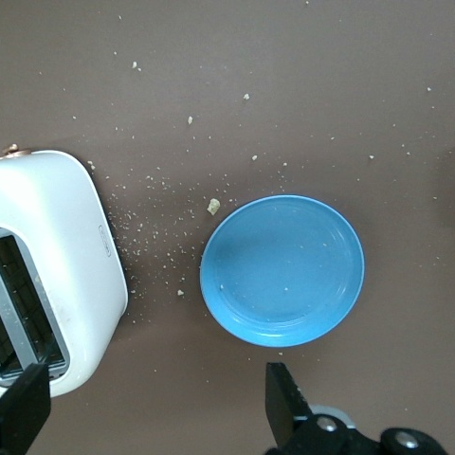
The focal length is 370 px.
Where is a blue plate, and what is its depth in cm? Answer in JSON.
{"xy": [283, 264], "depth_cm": 46.0}
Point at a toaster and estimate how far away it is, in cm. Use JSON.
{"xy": [7, 237], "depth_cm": 31.3}
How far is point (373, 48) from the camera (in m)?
0.396
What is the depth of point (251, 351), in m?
0.501
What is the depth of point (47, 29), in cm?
40.2
